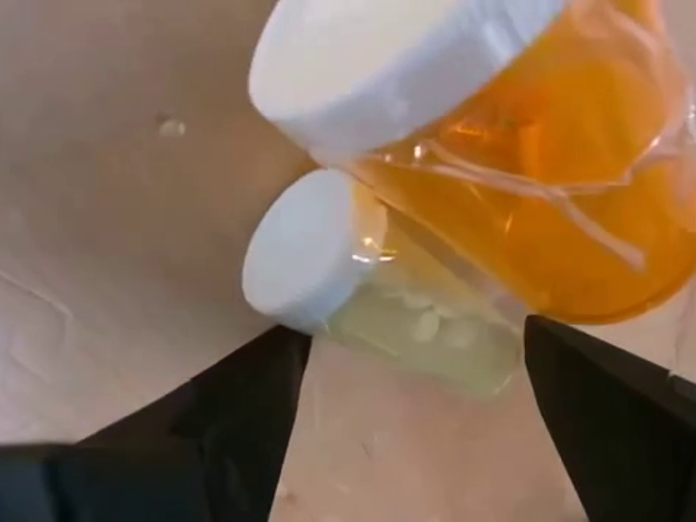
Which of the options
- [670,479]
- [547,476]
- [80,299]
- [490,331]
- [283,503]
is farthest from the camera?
[547,476]

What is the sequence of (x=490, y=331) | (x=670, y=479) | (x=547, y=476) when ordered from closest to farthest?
(x=670, y=479) → (x=490, y=331) → (x=547, y=476)

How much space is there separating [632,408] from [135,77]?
0.086 meters

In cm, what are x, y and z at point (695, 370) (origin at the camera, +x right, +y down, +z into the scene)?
(12.3, 3.9, 15.7)

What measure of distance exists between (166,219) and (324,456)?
0.263 feet

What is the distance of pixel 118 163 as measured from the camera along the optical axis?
0.237 feet

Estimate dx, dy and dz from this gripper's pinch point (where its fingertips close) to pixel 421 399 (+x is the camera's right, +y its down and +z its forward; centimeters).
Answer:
(0.3, 1.9, 1.6)

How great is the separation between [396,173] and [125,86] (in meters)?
0.045

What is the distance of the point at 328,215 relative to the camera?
0.080 m

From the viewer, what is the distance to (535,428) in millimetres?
150

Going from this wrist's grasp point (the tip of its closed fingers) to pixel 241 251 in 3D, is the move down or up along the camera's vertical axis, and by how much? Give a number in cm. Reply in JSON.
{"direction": "up", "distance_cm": 2.0}

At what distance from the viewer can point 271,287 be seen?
0.084 metres

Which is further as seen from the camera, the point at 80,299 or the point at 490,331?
the point at 490,331

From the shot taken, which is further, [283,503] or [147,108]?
[283,503]

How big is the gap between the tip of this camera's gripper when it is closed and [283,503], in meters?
0.067

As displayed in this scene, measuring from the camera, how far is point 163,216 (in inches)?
3.10

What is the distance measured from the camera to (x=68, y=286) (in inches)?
3.20

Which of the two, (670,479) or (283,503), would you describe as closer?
(670,479)

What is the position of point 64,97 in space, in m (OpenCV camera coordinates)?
(-0.039, -0.022, 0.066)

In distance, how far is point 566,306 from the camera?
107mm

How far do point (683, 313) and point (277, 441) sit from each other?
4.96 inches

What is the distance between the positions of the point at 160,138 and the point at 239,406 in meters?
0.042

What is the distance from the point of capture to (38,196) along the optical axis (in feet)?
0.236

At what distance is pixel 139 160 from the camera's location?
73mm

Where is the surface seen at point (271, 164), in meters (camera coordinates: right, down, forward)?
(-0.012, -0.016, 0.078)

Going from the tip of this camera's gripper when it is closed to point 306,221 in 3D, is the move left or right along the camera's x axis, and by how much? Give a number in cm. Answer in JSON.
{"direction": "left", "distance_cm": 2.4}

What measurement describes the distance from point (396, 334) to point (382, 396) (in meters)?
0.028
